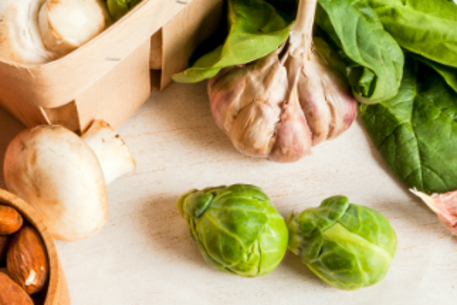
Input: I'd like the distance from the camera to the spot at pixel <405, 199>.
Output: Measured from the camera, the spot at pixel <405, 199> is 0.297 meters away.
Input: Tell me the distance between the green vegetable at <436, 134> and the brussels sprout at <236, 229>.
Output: distance from the green vegetable at <436, 134> to the brussels sprout at <236, 229> is roughly 0.086 meters
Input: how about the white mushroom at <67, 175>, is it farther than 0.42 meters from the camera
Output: no
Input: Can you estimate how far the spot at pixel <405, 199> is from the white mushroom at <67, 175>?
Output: The direct distance between the white mushroom at <67, 175> and the spot at pixel <405, 199> works out to 0.129 meters.
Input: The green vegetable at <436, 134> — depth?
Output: The green vegetable at <436, 134> has a depth from the camera of 0.288 meters.
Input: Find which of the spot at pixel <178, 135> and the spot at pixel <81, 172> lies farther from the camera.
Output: As for the spot at pixel <178, 135> and the spot at pixel <81, 172>, the farther away is the spot at pixel <178, 135>.
